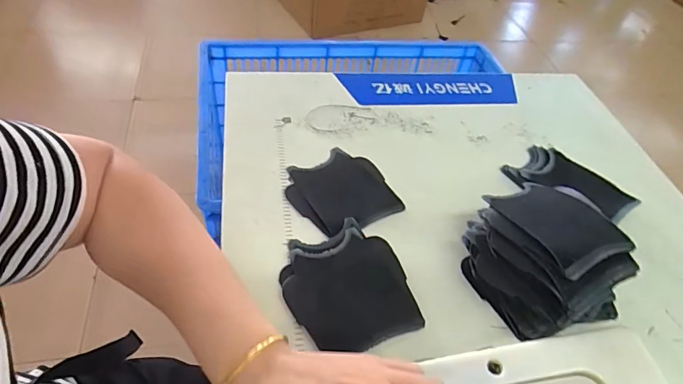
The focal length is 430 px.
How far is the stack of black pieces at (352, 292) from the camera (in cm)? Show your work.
Endpoints: (347, 217), (395, 337)
True span ~ 11.5 cm
Span in pixels = sqrt((395 - 347)**2 + (337 - 217)**2) = 129 px
Distance from the camera = focal length * true span / span in pixels = 430 * 11.5 / 129 = 38.3 cm
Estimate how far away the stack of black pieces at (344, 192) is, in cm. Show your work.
Endpoints: (295, 209), (382, 174)
True span ~ 10.0 cm
Span in pixels = sqrt((382 - 295)**2 + (209 - 174)**2) = 94 px
Distance from the camera = focal length * true span / span in pixels = 430 * 10.0 / 94 = 45.7 cm
